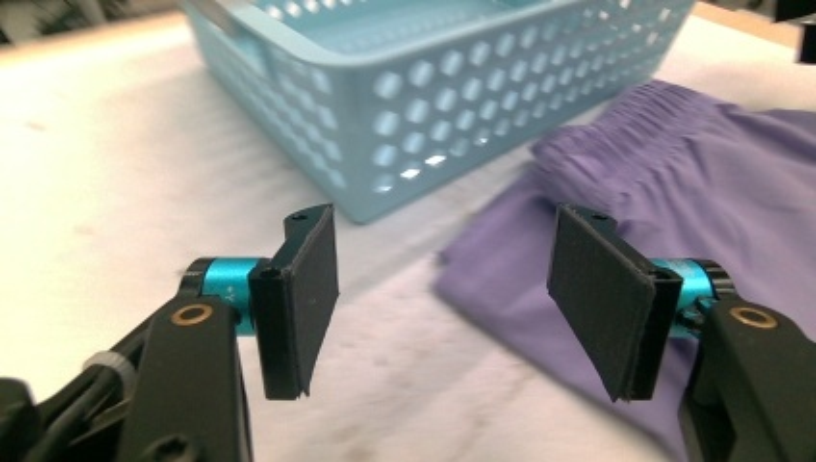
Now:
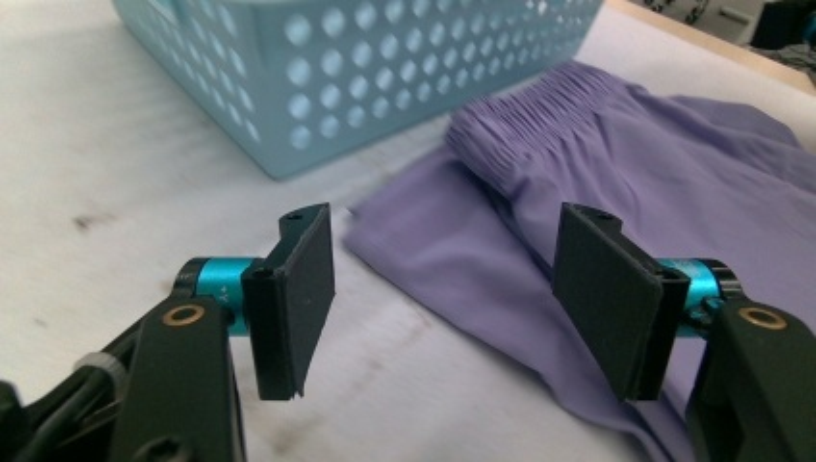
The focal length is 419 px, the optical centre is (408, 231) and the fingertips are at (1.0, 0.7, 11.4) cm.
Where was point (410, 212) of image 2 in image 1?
[501, 255]
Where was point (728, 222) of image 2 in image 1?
out of view
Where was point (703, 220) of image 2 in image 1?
out of view
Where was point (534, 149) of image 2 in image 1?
[625, 183]
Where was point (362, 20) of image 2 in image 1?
[448, 67]
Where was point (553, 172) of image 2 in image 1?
[647, 207]
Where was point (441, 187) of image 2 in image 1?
[530, 227]
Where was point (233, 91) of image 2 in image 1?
[321, 142]
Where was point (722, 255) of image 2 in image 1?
out of view
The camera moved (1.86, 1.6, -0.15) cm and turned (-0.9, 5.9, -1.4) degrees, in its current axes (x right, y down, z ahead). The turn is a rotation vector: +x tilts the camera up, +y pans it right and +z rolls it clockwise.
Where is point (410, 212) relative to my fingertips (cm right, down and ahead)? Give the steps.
Match in image 1: (501, 255)
Lens distortion: small
Corrected for the turn = (501, 255) rotated by (0.9, -5.9, 1.4) degrees = (456, 250)
Disparity in x = 456 - 410 = 46 px
Pixels from centre = 456 - 408 = 48 px
Depth = (focal length · move right - pixels from centre · move ahead) / disparity = (419 · 1.86 - 48 · (-0.15)) / 46 = (779.34 - (-7.2)) / 46 = 786.54 / 46 = 17.1 cm
Right of the camera = (x - centre x) · depth / focal length = (410 - 408) · 17.1 / 419 = 0.1 cm
Down from the camera = (y - centre y) · depth / focal length = (212 - 231) · 17.1 / 419 = -0.8 cm
From the fingertips = (right, down, depth) - fingertips = (0.1, -0.8, 17.1) - (1.0, 0.7, 11.4) = (-0.9, -1.5, 5.7) cm
If I closed now, would that point be between the fingertips? no
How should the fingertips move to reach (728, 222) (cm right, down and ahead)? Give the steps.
Match in image 1: out of view, so can't triangulate
Depth by eye ≈ 19.7 cm
Right of the camera ≈ 15.2 cm
Down from the camera ≈ -0.4 cm
From the fingertips = (right, down, depth) - fingertips = (15.2, -0.4, 19.7) - (1.0, 0.7, 11.4) = (14.2, -1.1, 8.3) cm
If I closed now, would that point be between the fingertips? no
